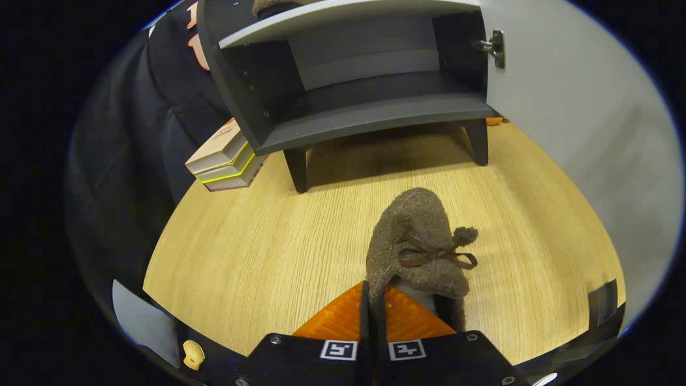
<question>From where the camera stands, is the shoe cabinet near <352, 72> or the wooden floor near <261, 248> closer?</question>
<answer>The wooden floor.</answer>
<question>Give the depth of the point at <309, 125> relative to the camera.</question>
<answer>Around 289 millimetres.</answer>
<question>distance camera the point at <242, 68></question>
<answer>Around 236 millimetres.</answer>
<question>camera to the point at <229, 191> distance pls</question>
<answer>Around 462 millimetres.</answer>
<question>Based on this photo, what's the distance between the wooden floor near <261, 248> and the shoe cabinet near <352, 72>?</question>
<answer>Around 477 millimetres.</answer>
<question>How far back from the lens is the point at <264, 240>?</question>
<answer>Around 316 millimetres.</answer>
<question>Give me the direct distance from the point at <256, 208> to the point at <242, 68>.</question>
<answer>Around 280 millimetres.</answer>
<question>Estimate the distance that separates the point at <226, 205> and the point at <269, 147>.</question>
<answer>Around 234 millimetres.</answer>
